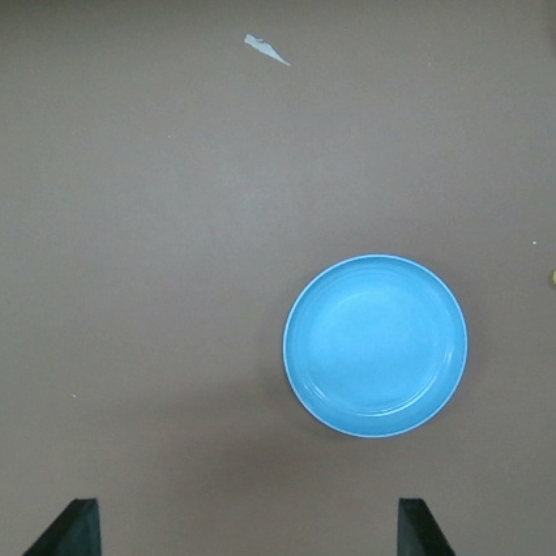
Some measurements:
Moving straight along its axis, the tool tip reaches the level of the blue plate at pixel 375,345 after 393 millimeters.
The horizontal offset in the image from the tool tip to the blue plate at pixel 375,345 is 112 millimeters to the right.
